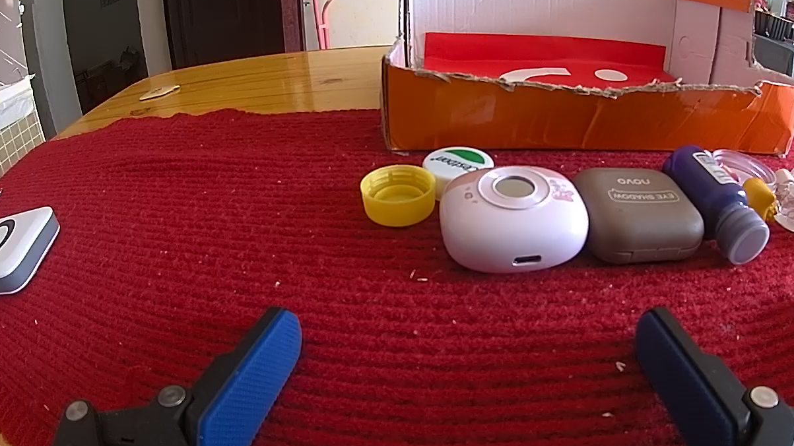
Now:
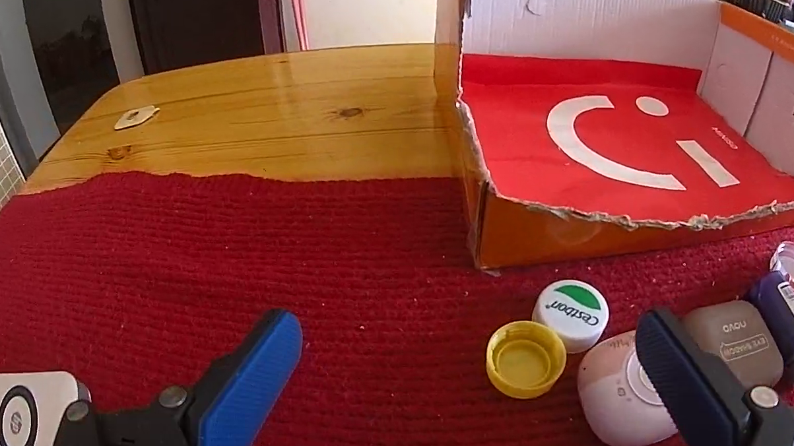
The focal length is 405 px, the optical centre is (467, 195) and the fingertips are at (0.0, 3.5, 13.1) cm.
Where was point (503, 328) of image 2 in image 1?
[385, 169]
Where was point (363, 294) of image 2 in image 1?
[290, 164]
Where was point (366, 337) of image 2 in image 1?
[279, 187]
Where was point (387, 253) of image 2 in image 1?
[321, 144]
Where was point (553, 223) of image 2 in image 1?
[441, 90]
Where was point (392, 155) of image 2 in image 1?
[355, 100]
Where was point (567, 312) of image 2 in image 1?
[450, 163]
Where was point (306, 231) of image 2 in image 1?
[265, 135]
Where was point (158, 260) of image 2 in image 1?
[147, 154]
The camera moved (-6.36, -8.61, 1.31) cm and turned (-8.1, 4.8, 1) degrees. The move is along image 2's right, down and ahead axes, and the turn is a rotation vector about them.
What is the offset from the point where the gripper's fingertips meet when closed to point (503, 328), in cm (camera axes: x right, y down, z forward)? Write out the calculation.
In image 1: (385, 169)
Lens distortion: small
Corrected for the turn = (385, 169) rotated by (8.1, -4.8, -1) degrees = (346, 111)
Shift in y = 111 − 328 = -217 px
Pixels from centre = 111 − 195 = -84 px
Depth = (focal length × move down − pixels from centre × move ahead) / shift = (405 × (-8.61) − (-84) × 1.31) / (-217) = (-3487.05 − (-110.04)) / (-217) = -3377.01 / (-217) = 15.6 cm
Right of the camera ≈ 1.5 cm
Down from the camera ≈ 5.3 cm
Offset = (right, down, depth) − fingertips = (1.5, 5.3, 15.6) − (0.0, 3.5, 13.1) = (1.5, 1.8, 2.5) cm
Between the fingers? no
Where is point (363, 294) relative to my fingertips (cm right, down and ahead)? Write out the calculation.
In image 1: (290, 164)
Lens distortion: small
Corrected for the turn = (290, 164) rotated by (8.1, -4.8, -1) degrees = (243, 106)
Shift in y = 106 − 294 = -188 px
Pixels from centre = 106 − 195 = -89 px
Depth = (focal length × move down − pixels from centre × move ahead) / shift = (405 × (-8.61) − (-89) × 1.31) / (-188) = (-3487.05 − (-116.59)) / (-188) = -3370.46 / (-188) = 17.9 cm
Right of the camera ≈ -4.8 cm
Down from the camera ≈ 4.6 cm
Offset = (right, down, depth) − fingertips = (-4.8, 4.6, 17.9) − (0.0, 3.5, 13.1) = (-4.8, 1.1, 4.8) cm
Between the fingers? no
